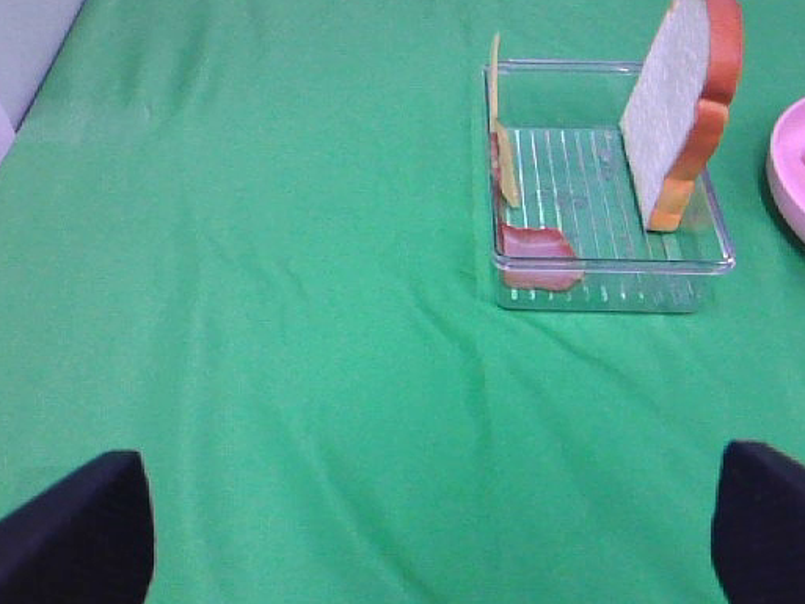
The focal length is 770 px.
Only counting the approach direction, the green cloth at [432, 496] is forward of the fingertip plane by 9 inches.
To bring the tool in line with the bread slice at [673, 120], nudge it right.
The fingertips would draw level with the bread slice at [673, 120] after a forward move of 15 inches.
